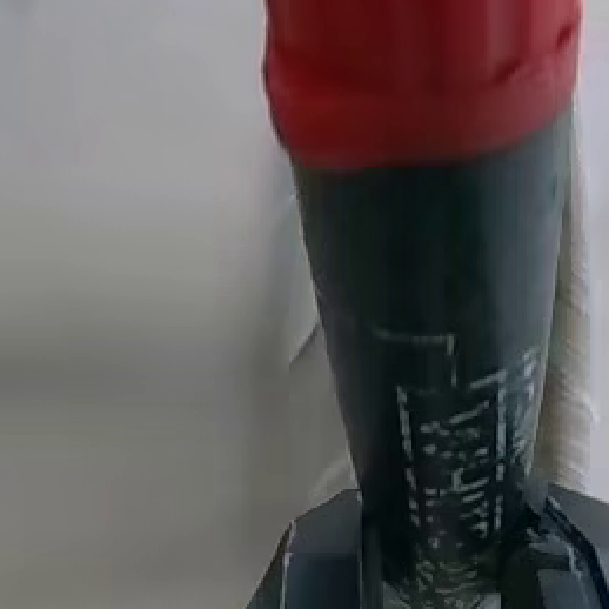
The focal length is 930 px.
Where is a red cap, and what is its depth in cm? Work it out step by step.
Position in the image: (424, 10)
Endpoints: (266, 17), (579, 17)
Span in pixels = 579 - 266 = 313 px
Physical span ≈ 1.8 cm
Depth = focal length × physical span / span in pixels = 930 × 1.8 / 313 = 5.3 cm
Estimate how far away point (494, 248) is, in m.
0.059
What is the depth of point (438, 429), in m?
0.069
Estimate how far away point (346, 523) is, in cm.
8.4
